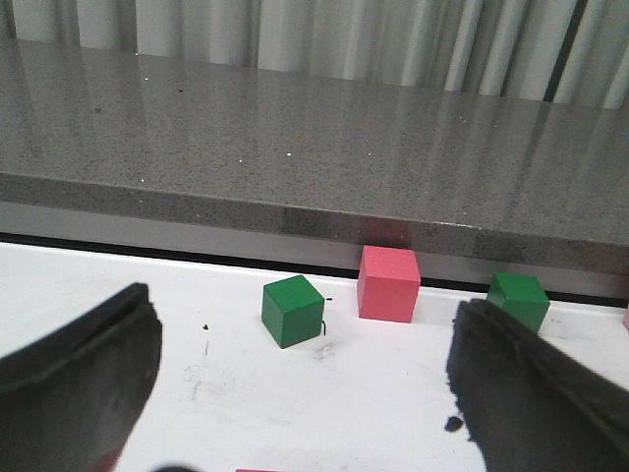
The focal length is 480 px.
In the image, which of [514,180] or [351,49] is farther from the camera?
[351,49]

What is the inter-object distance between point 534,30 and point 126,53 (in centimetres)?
87.7

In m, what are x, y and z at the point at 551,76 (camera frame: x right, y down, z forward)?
(0.519, -0.303, 1.067)

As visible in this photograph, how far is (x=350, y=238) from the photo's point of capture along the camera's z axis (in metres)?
0.57

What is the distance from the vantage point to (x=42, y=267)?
564mm

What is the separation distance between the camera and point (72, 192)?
1.854ft

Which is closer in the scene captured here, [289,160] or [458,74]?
[289,160]

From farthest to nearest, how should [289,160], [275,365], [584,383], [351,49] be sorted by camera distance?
[351,49] → [289,160] → [275,365] → [584,383]

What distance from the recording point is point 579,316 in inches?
23.00

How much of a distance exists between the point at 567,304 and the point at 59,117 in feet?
2.44

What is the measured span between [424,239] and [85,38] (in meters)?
0.91

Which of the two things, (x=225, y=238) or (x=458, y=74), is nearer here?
(x=225, y=238)

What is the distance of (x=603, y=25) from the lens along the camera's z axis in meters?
1.01

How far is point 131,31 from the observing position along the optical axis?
1092 millimetres

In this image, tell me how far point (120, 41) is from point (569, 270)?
101.3 cm

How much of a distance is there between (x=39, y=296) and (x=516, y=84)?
1005 millimetres

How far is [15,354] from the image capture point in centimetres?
7.5

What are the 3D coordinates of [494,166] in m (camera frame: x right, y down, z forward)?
(0.269, -0.071, 0.726)

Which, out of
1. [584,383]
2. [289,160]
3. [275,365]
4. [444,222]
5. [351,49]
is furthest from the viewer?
[351,49]

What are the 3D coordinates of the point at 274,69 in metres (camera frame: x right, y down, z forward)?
(-0.091, -0.324, 1.083)

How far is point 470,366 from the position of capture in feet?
0.34

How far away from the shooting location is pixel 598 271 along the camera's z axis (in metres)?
0.57

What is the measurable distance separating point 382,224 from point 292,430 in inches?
9.70
